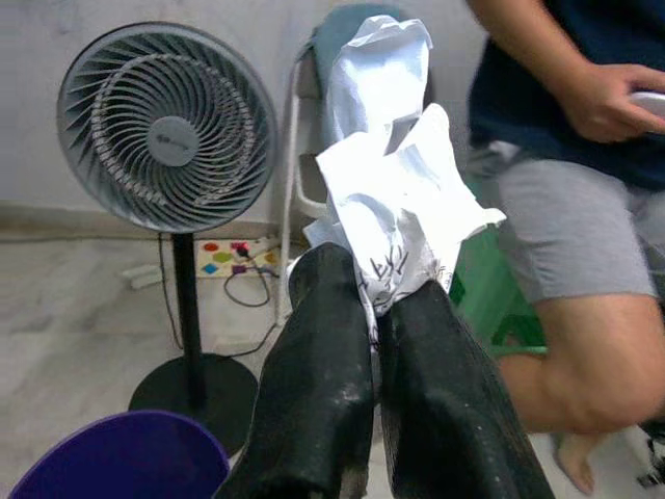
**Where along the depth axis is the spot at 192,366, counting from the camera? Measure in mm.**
857 mm

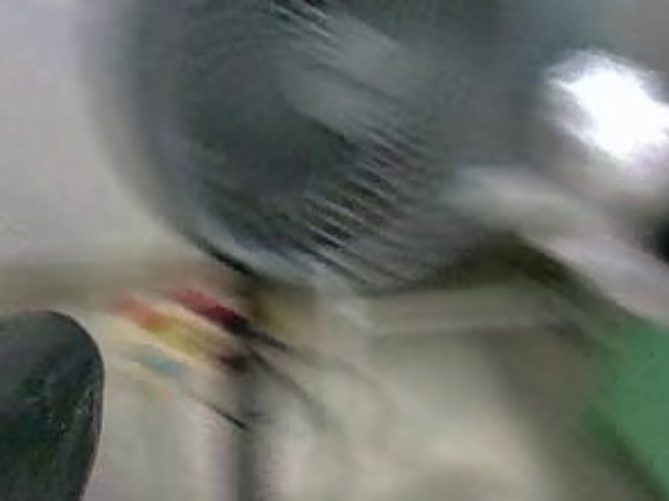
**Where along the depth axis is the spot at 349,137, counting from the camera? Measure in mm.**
561 mm

